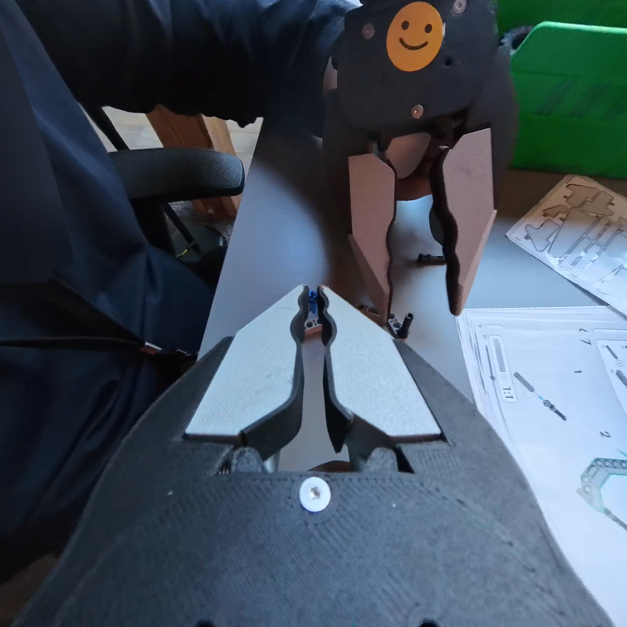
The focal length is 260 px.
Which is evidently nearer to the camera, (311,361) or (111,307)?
(311,361)

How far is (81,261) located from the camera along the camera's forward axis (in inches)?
7.74

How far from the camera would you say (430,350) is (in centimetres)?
19.1

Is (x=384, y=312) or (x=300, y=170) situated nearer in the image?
(x=384, y=312)

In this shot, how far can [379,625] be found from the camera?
0.036 metres

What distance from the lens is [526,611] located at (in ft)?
0.123

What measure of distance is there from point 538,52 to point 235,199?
1.128m

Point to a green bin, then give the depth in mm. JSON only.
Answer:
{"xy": [570, 95], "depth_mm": 190}

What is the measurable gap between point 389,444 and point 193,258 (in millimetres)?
1174

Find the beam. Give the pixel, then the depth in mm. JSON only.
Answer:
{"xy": [395, 322], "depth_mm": 190}

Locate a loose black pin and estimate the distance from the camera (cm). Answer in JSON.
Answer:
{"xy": [431, 258], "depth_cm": 21.5}

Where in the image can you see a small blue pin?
[312, 303]

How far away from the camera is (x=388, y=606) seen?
3.8 cm

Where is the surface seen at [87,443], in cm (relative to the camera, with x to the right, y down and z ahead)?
(-16.8, 9.6, 19.5)

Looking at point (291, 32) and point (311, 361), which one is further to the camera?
point (291, 32)

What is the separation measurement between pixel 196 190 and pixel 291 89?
189 millimetres

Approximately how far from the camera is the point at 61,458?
0.183 m

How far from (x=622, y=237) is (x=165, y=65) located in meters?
0.434

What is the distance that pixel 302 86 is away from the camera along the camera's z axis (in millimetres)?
228

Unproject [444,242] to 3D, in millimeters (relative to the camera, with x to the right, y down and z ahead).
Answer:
(81, -44, 163)

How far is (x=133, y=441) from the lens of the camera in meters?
0.062
